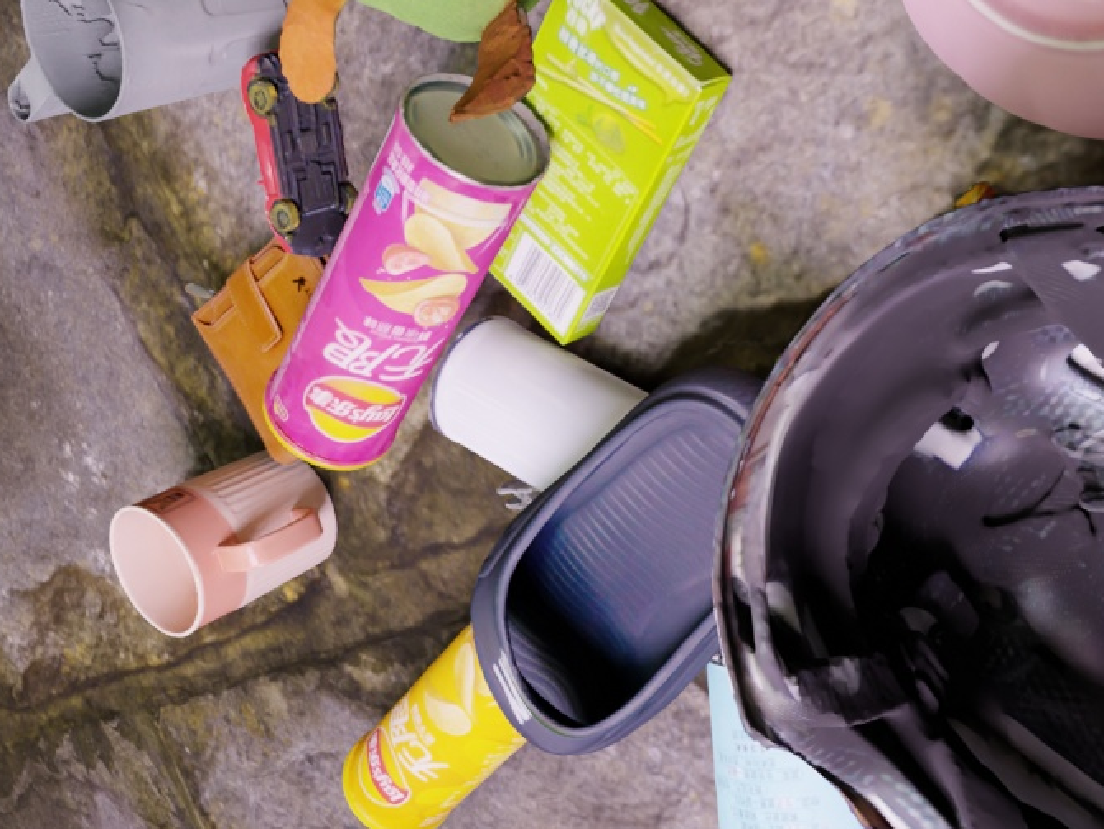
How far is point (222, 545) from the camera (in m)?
0.852
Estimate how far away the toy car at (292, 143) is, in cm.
78.2
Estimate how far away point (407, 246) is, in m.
0.679
